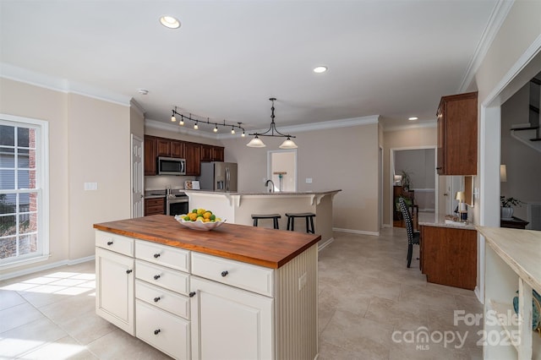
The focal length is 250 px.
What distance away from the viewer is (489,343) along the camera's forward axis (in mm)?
1428

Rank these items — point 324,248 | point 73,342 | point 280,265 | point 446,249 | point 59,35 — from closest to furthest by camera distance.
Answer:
point 280,265 → point 73,342 → point 59,35 → point 446,249 → point 324,248

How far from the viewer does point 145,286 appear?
71.6 inches

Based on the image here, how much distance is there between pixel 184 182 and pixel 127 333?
5.07 m

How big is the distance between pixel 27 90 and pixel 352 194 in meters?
5.92

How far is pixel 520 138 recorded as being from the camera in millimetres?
4074

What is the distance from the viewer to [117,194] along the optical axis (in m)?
4.14

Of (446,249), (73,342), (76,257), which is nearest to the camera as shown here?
(73,342)

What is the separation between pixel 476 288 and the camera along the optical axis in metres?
2.83

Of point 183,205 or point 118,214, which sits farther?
point 183,205

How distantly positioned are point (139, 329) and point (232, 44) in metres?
2.66

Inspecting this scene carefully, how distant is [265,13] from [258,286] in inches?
81.9

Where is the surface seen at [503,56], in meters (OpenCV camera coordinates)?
(1.89, -1.01, 2.04)

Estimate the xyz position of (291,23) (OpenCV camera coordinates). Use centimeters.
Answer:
(18, -138, 221)

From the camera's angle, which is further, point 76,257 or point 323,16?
point 76,257

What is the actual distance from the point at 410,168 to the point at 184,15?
9527 millimetres

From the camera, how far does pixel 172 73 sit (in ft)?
10.7

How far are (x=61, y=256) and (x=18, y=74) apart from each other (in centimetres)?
250

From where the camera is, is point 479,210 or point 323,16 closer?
point 323,16

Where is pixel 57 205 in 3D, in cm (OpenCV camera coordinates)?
(-304, 37, 357)

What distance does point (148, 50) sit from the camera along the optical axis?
8.83 ft

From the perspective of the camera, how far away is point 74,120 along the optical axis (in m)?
3.68

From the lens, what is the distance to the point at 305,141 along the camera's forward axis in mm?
6449
